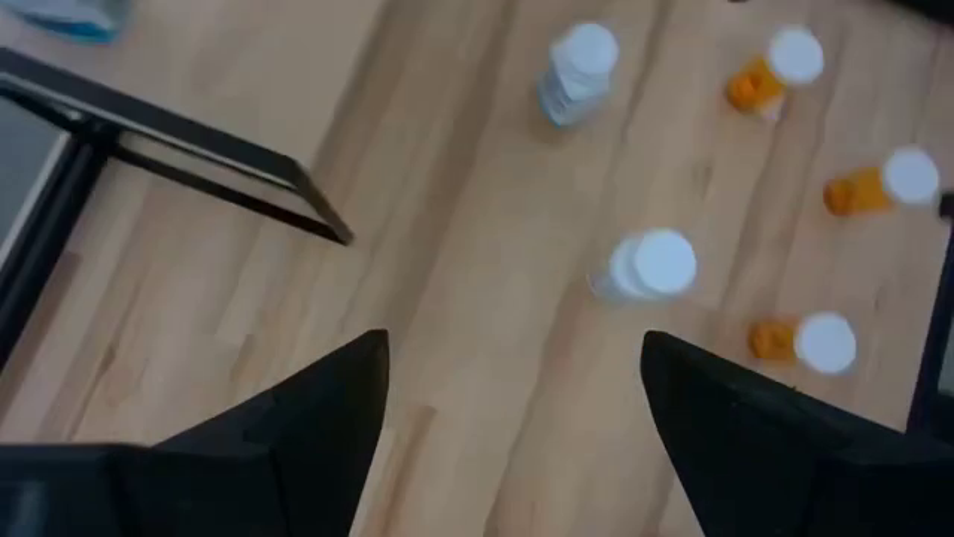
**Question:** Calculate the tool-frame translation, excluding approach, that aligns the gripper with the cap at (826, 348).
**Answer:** Right 251 mm / down 122 mm

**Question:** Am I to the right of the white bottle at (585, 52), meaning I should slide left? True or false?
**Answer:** False

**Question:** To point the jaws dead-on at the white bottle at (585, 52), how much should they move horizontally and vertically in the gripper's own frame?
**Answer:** Right 64 mm / up 86 mm

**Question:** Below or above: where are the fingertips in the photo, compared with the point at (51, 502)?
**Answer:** Above

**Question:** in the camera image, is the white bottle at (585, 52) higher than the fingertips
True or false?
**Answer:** True

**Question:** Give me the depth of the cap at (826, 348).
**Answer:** 362 mm

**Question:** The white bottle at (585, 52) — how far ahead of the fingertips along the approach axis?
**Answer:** 284 mm

